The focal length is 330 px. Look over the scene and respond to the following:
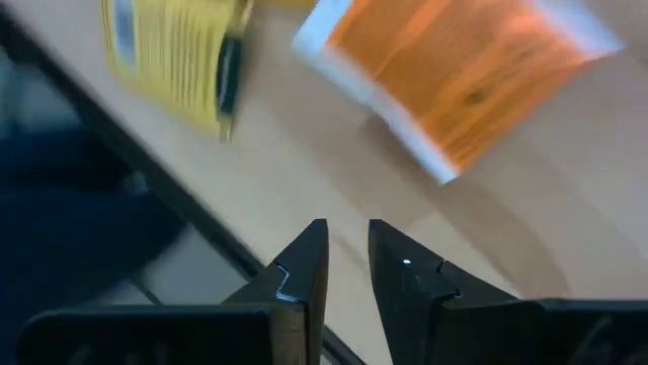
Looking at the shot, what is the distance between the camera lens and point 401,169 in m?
0.139

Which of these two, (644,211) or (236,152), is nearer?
(644,211)

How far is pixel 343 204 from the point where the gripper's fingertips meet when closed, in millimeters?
47

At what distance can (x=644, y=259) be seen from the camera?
0.119 m

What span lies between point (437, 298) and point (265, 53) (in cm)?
12.0

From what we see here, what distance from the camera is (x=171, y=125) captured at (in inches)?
6.88

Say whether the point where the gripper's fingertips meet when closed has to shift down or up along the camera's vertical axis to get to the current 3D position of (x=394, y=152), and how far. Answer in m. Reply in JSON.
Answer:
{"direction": "up", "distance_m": 0.030}

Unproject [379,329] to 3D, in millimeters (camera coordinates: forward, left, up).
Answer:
(178, -31, -81)

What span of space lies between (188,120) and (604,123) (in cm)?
17.2

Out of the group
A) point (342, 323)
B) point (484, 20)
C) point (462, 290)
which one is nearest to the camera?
point (462, 290)

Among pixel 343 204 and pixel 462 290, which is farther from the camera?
pixel 343 204

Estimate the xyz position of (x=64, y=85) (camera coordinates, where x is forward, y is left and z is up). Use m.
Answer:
(0.192, 0.152, 0.056)

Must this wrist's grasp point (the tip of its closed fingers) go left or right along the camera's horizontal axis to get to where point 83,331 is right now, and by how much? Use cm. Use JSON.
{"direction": "left", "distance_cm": 3.5}

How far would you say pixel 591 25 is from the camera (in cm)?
10.0

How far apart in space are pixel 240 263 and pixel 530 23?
0.582 ft

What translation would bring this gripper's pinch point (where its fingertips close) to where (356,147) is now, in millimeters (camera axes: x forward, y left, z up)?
(33, -5, 33)

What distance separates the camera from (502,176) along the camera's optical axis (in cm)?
12.6

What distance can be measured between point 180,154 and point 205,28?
0.074 m

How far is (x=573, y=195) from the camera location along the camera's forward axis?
0.119 m

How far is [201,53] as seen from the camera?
0.456ft

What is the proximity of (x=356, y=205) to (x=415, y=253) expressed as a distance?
7.5cm

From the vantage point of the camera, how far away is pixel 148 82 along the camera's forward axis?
0.160m

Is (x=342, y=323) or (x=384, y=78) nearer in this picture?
(x=384, y=78)

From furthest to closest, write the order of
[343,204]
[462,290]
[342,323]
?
[342,323], [343,204], [462,290]

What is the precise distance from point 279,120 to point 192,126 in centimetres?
5.0

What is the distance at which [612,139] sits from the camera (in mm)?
109

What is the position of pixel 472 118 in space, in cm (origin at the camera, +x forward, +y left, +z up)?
(11.8, -5.4, 2.2)
